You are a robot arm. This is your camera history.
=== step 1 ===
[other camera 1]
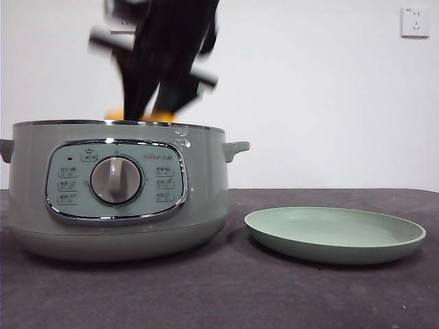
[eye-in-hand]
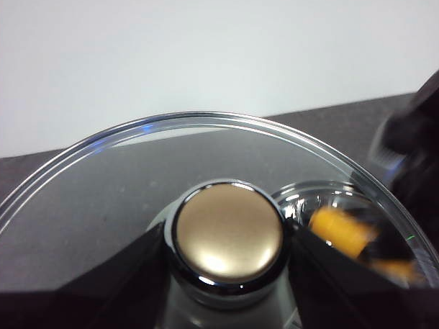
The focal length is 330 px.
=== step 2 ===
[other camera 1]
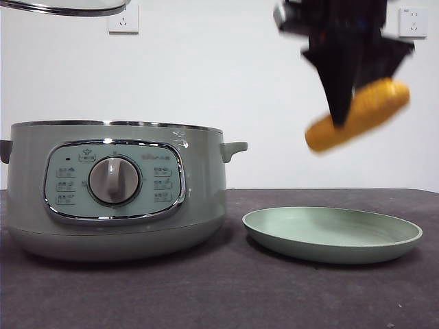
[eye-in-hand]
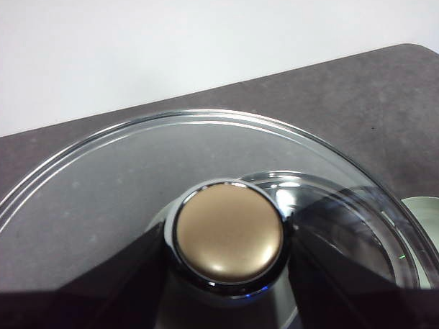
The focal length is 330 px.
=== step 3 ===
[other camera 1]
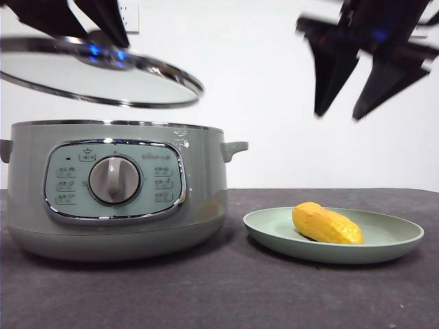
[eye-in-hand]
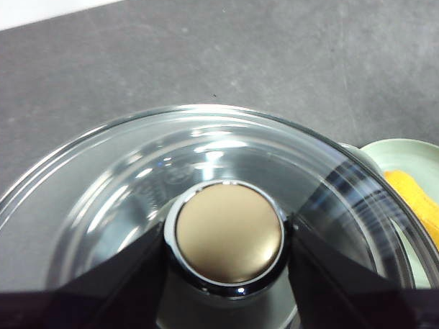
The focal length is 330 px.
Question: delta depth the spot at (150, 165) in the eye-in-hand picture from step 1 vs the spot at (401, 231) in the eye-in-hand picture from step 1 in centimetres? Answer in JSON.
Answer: {"estimate_cm": 59}

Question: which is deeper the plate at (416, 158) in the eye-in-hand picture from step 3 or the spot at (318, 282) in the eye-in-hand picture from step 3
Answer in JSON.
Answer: {"estimate": "plate at (416, 158) in the eye-in-hand picture from step 3"}

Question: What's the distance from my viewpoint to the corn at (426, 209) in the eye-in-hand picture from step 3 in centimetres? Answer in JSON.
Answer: {"estimate_cm": 37}

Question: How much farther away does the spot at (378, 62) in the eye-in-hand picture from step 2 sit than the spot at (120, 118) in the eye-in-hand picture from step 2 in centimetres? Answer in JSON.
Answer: {"estimate_cm": 15}

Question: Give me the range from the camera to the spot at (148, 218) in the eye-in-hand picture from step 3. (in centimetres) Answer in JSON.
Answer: {"estimate_cm": 18}

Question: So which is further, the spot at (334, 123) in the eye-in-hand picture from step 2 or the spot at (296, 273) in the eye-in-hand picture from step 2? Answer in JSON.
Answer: {"estimate": "spot at (334, 123) in the eye-in-hand picture from step 2"}

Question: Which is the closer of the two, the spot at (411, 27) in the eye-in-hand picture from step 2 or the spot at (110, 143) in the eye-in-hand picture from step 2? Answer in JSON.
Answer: {"estimate": "spot at (110, 143) in the eye-in-hand picture from step 2"}

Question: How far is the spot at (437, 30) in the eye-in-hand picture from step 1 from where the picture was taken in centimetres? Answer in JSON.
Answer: {"estimate_cm": 85}

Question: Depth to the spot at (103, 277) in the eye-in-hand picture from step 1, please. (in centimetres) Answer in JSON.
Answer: {"estimate_cm": 9}

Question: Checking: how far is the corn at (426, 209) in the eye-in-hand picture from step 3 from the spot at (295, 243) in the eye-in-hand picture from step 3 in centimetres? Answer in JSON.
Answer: {"estimate_cm": 34}

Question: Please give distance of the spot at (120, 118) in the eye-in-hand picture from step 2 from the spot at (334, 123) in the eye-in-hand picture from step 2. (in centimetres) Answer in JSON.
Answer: {"estimate_cm": 48}

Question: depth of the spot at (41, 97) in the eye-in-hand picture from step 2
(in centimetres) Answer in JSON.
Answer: {"estimate_cm": 68}

